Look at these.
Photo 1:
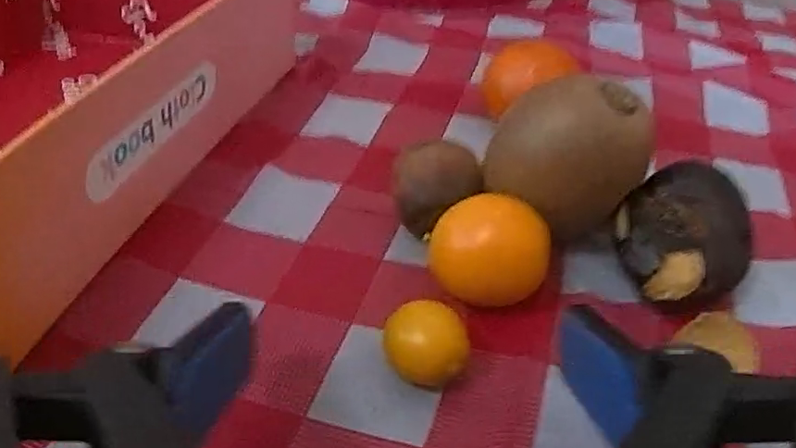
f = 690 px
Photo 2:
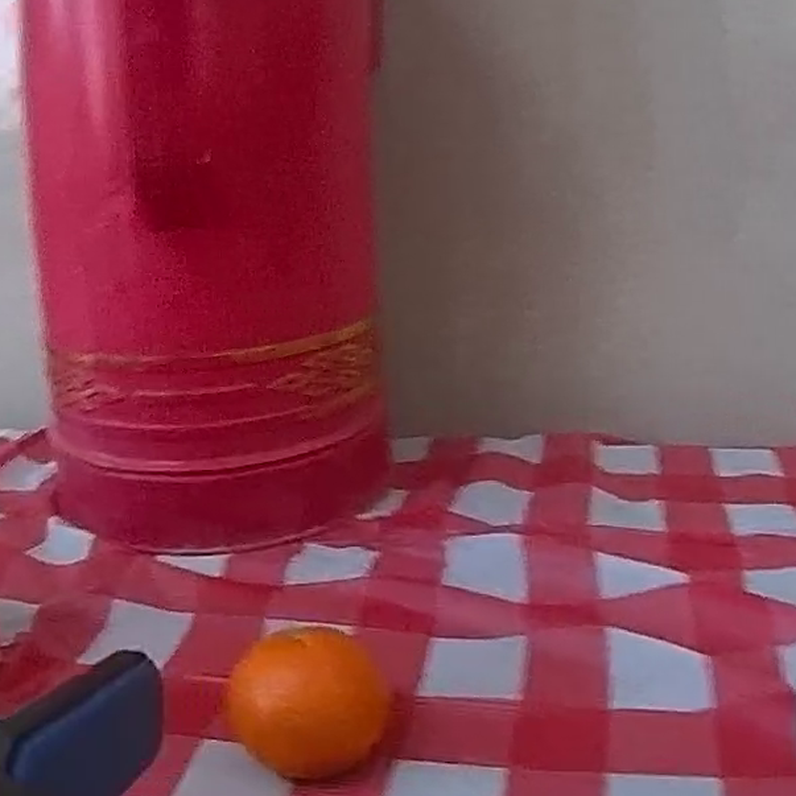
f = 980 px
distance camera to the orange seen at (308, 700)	23.3 cm.
